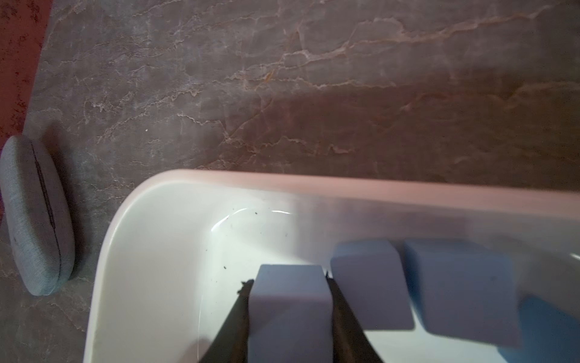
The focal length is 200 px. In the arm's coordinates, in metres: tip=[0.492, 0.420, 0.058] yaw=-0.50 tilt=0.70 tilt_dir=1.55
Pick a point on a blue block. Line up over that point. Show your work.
Blue block: at (290, 309)
Where the gripper would land: (287, 294)
Error right in the image ~ 0.009 m
Error up in the image ~ 0.004 m
Image right, in the arm's axes = (cos(yaw), sin(yaw)) = (cos(-0.50), sin(-0.50)) = (0.878, -0.479)
Image up, in the arm's axes = (-sin(yaw), cos(yaw)) = (0.479, 0.878)
Move = error right * image right + error up * image up = 0.009 * (0.878, -0.479) + 0.004 * (0.479, 0.878) = (0.010, -0.001) m
Target = tip + move = (0.492, 0.420) + (0.010, -0.001) = (0.502, 0.419) m
Length of the move = sqrt(0.010**2 + (-0.001)**2) = 0.010 m
Lined up already (within 0.02 m)? 0.010 < 0.02, so yes
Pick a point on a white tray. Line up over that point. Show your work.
White tray: at (220, 180)
Where the gripper would land: (287, 294)
Error right in the image ~ -0.016 m
Error up in the image ~ 0.047 m
Image right, in the arm's axes = (cos(yaw), sin(yaw)) = (cos(-0.50), sin(-0.50)) = (0.878, -0.479)
Image up, in the arm's axes = (-sin(yaw), cos(yaw)) = (0.479, 0.878)
Move = error right * image right + error up * image up = -0.016 * (0.878, -0.479) + 0.047 * (0.479, 0.878) = (0.008, 0.049) m
Target = tip + move = (0.492, 0.420) + (0.008, 0.049) = (0.500, 0.469) m
Length of the move = sqrt(0.008**2 + 0.049**2) = 0.050 m
Lined up already (within 0.02 m)? 0.050 >= 0.02, so no
